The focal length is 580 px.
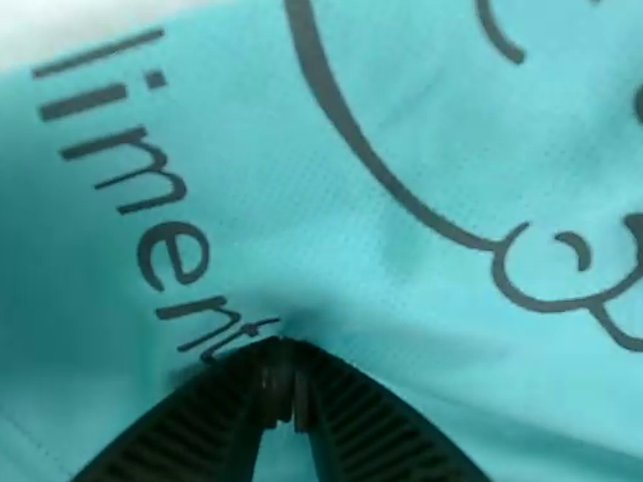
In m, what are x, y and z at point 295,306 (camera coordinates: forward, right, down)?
(0.122, -0.005, 0.014)

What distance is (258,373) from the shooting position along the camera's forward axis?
4.49 inches

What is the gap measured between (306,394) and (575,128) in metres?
0.072

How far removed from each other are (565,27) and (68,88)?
3.40 inches

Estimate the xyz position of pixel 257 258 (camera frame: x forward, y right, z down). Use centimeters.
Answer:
(11.7, -1.3, 0.4)

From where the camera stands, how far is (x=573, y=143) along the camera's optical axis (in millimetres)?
110

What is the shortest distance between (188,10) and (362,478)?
0.081m

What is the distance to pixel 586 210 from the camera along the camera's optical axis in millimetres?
116

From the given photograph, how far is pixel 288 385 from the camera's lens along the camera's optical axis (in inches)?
4.59

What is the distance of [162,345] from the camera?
128 millimetres

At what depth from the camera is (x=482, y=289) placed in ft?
0.403

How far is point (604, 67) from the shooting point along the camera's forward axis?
10.5 centimetres

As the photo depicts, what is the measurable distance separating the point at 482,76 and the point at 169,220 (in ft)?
0.210

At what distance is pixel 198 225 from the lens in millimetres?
114

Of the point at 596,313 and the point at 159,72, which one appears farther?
the point at 596,313

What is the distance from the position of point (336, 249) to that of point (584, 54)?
0.057 m

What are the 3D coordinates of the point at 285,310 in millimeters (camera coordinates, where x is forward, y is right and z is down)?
(123, -8, 15)

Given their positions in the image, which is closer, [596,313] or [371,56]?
[371,56]

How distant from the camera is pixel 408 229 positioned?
0.116 meters
